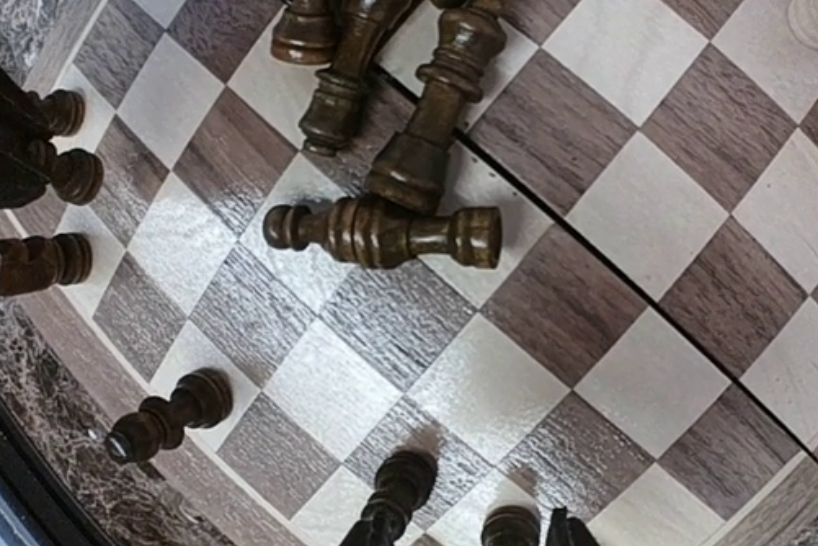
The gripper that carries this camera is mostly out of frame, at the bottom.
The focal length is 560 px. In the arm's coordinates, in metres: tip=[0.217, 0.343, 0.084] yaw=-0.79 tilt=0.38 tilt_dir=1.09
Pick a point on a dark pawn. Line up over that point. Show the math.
Dark pawn: at (200, 401)
Spot straight below the gripper: (491, 445)
Gap right in the picture ≈ -0.080 m
Gap up in the picture ≈ 0.010 m
Picture right, in the arm's axes = (cos(yaw), sin(yaw)) = (cos(-0.79), sin(-0.79)) = (0.704, -0.710)
Picture up, in the arm's axes = (-sin(yaw), cos(yaw)) = (0.710, 0.704)
Move = gap right × picture right + gap up × picture up = -0.080 × (0.704, -0.710) + 0.010 × (0.710, 0.704) = (-0.049, 0.064) m
Target = tip + move = (0.217, 0.343) + (-0.049, 0.064) = (0.168, 0.407) m
Distance to move = √((-0.049)² + 0.064²) = 0.081 m
Lined up before the move (within 0.02 m)? 0.081 ≥ 0.02, so no
